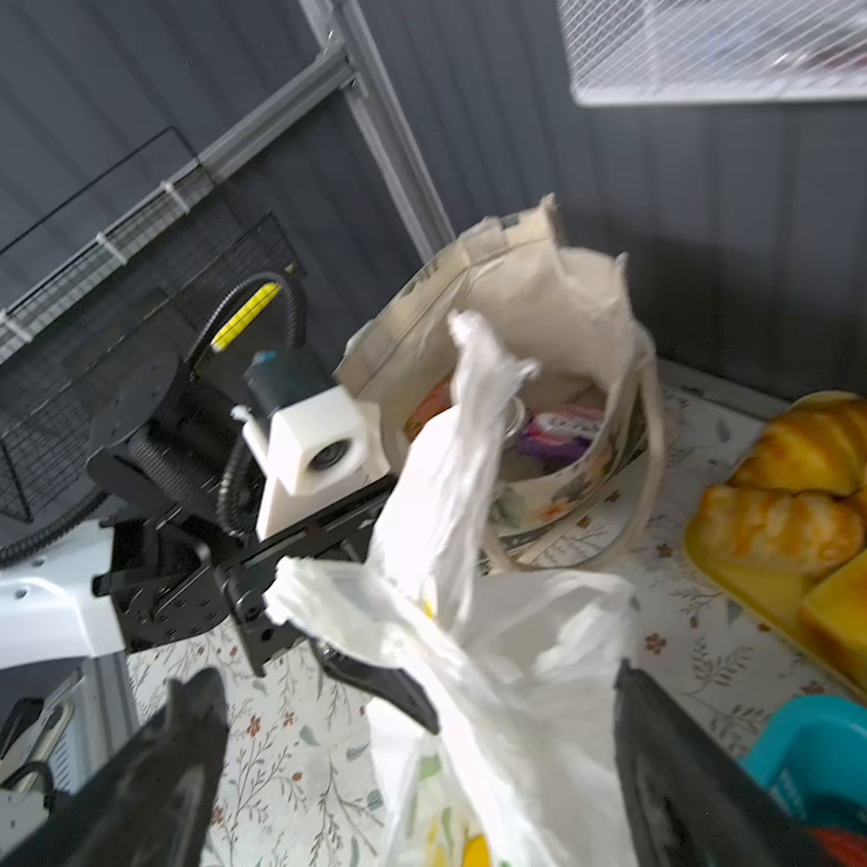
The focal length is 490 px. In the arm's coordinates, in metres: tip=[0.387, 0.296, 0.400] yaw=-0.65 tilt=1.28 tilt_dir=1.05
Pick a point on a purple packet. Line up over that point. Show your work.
Purple packet: pixel (555, 432)
Going straight down, the gripper lands at: (545, 798)
Error right in the image ≈ 0.025 m
Error up in the image ≈ 0.270 m
Image right, in the arm's axes = (cos(yaw), sin(yaw)) = (cos(-0.65), sin(-0.65)) = (0.796, -0.605)
Image up, in the arm's axes = (-sin(yaw), cos(yaw)) = (0.605, 0.796)
Move = error right × image right + error up × image up = 0.025 × (0.796, -0.605) + 0.270 × (0.605, 0.796) = (0.183, 0.200) m
Target = tip + move = (0.387, 0.296) + (0.183, 0.200) = (0.570, 0.496) m
Distance to move = √(0.183² + 0.200²) = 0.271 m
Lined up already (within 0.02 m)? 0.271 ≥ 0.02, so no
